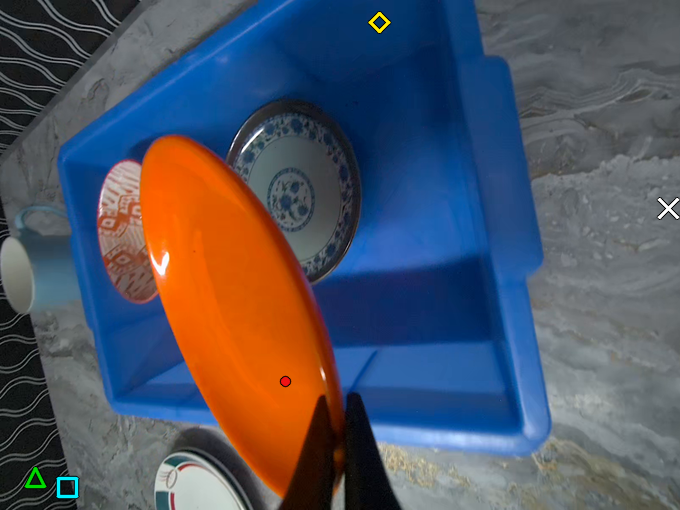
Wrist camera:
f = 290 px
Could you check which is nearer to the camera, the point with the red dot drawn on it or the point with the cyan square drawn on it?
The point with the red dot drawn on it.
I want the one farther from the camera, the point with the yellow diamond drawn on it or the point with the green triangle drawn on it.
The point with the green triangle drawn on it.
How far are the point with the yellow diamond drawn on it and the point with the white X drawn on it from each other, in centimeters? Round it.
21 cm.
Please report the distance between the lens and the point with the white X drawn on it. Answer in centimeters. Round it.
17 cm.
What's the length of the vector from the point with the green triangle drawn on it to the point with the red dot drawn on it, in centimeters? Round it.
81 cm.
